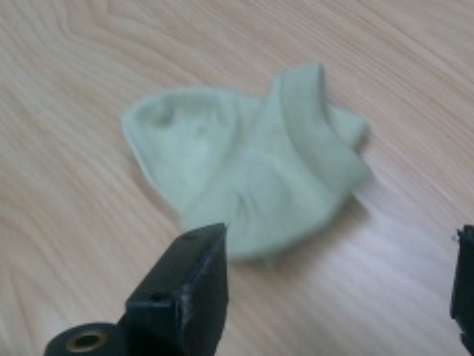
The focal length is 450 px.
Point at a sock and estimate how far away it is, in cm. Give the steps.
Pixel: (252, 162)
Edges: (152, 185), (353, 149)
Span in the image = sqrt((353 - 152)^2 + (185 - 149)^2) = 204 px
Physical span: about 8.6 cm
Distance from the camera = focal length * physical span / span in the image = 450 * 8.6 / 204 = 19.0 cm
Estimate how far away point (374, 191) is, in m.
0.185
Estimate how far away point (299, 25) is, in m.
0.241
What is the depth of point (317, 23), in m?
0.241
